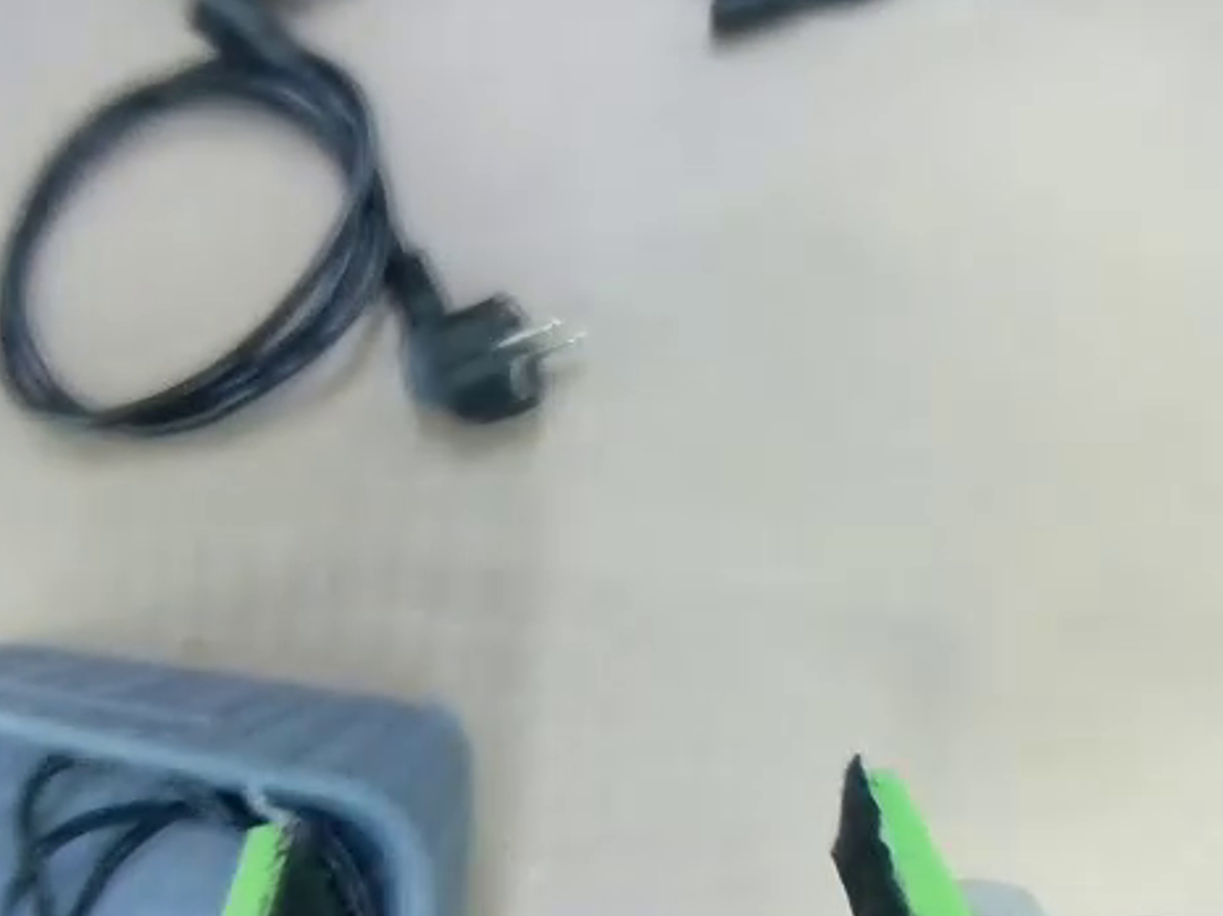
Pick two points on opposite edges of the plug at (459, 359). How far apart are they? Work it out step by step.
True size ≈ 3.6 cm
Opposite edges: (438, 406), (488, 299)
Size in the image = √((488 - 438)² + (406 - 299)²) = 118 px
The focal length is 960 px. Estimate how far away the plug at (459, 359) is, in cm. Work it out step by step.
Depth = focal length · true size / size in the image = 960 · 3.6 / 118 = 29.3 cm
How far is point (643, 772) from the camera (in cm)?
31.6
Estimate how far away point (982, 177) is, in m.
0.297
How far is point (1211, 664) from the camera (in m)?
0.307
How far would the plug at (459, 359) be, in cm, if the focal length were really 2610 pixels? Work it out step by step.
Depth = focal length · true size / size in the image = 2610 · 3.6 / 118 = 79.6 cm
